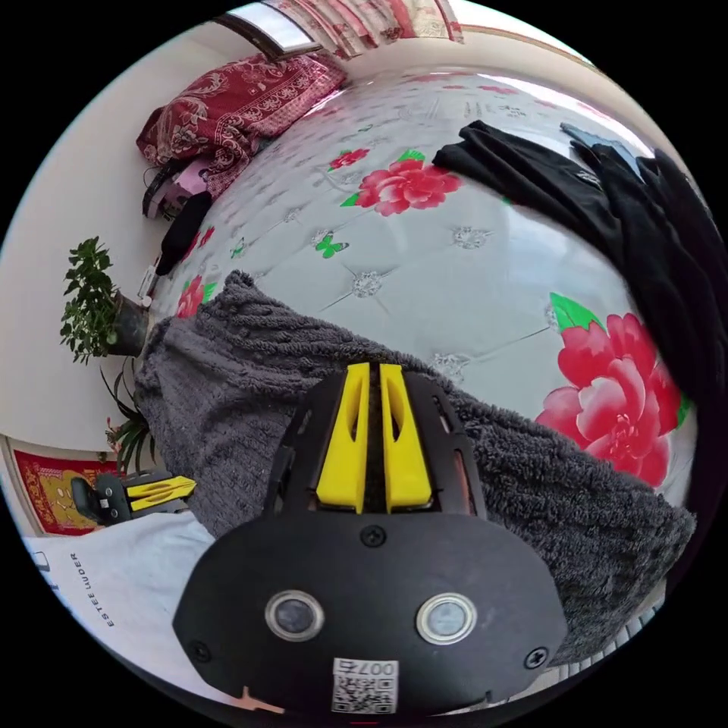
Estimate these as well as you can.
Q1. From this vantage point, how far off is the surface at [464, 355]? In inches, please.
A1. About 7.2 inches from the camera.

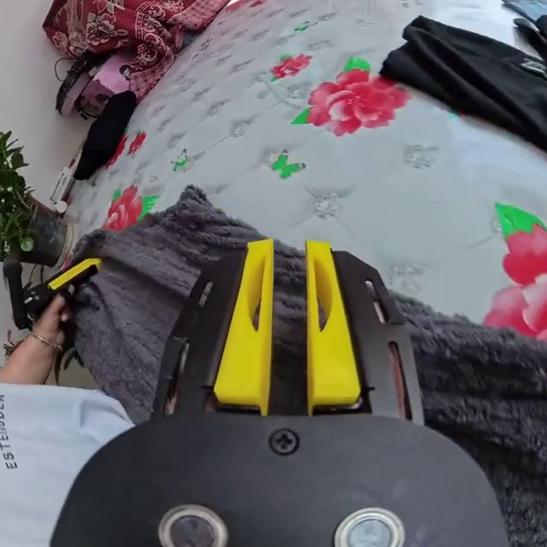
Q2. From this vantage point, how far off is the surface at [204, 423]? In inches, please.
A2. About 2.0 inches from the camera.

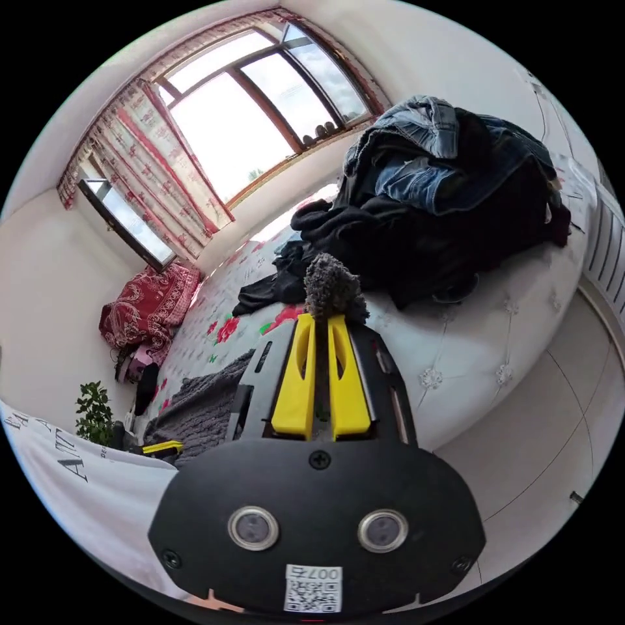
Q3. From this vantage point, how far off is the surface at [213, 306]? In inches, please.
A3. About 45.4 inches from the camera.

